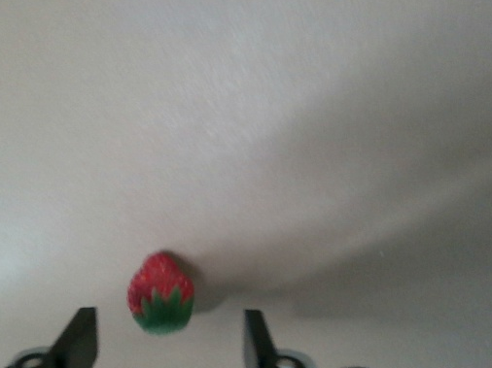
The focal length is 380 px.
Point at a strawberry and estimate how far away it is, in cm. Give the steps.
Pixel: (160, 292)
Endpoints: (139, 270), (184, 326)
Apparent size = sqrt((184 - 139)**2 + (326 - 270)**2) = 72 px
Real size ~ 3.6 cm
Depth = focal length * real size / apparent size = 380 * 3.6 / 72 = 19.0 cm
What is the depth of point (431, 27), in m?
0.13
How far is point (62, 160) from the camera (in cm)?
20.7
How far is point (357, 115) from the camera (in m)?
0.15
